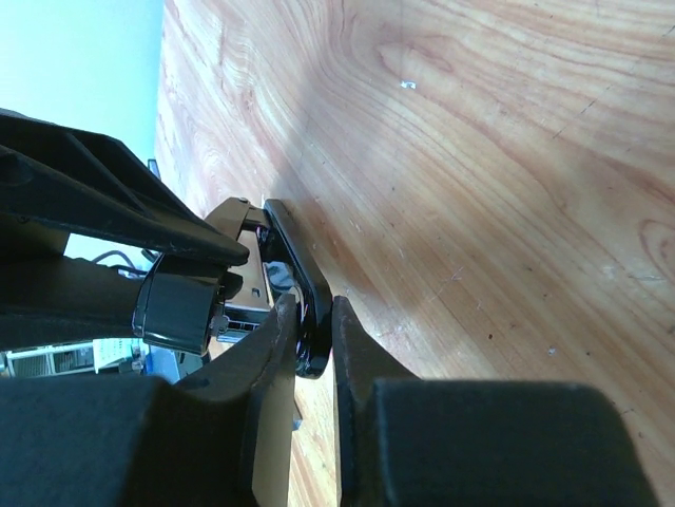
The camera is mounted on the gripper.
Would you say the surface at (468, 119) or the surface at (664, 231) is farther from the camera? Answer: The surface at (468, 119)
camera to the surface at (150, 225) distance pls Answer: 0.140 metres
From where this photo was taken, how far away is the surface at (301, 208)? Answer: 0.245 metres
